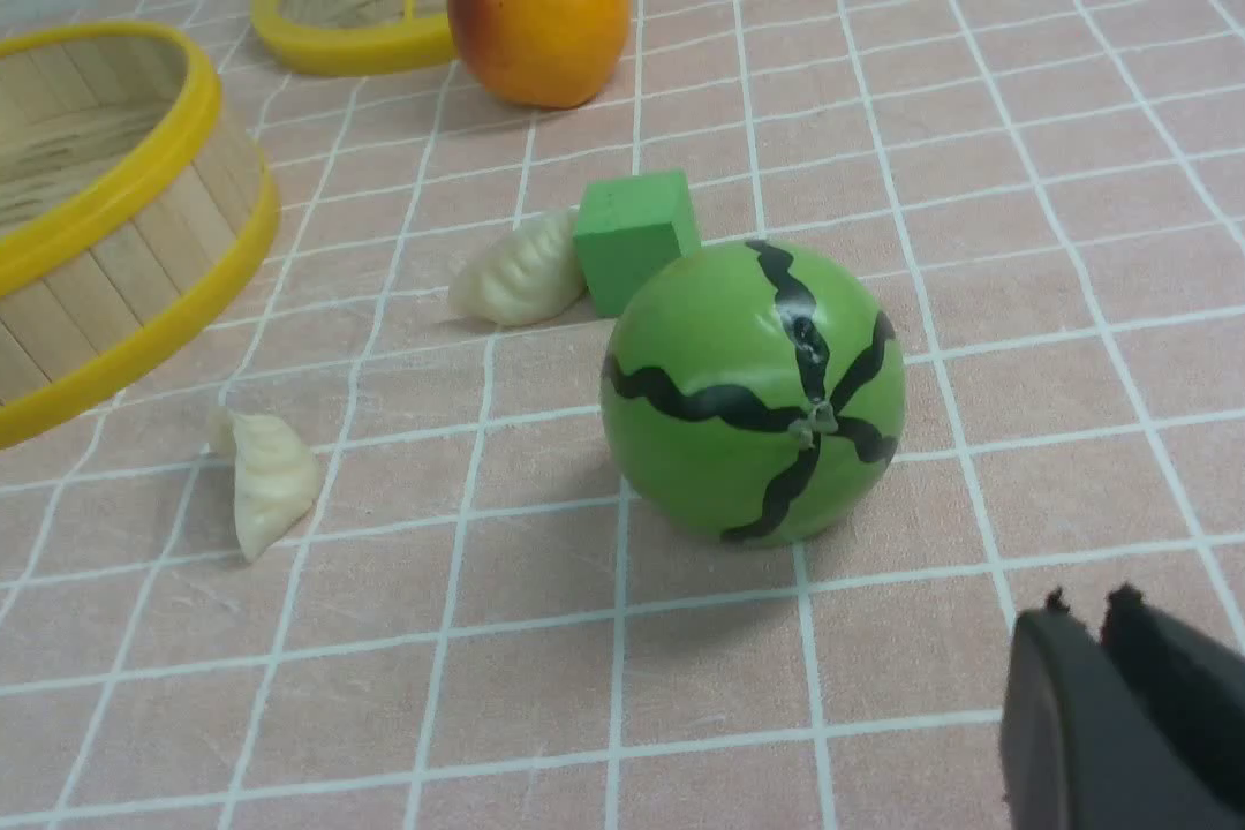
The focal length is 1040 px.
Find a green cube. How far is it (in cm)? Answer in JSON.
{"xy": [633, 249], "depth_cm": 35.5}
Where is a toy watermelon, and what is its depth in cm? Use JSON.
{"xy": [753, 393], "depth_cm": 23.3}
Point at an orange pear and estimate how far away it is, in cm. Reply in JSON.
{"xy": [541, 46], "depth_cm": 45.6}
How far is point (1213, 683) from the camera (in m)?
0.09
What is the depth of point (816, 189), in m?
0.40
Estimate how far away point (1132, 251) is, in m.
0.34
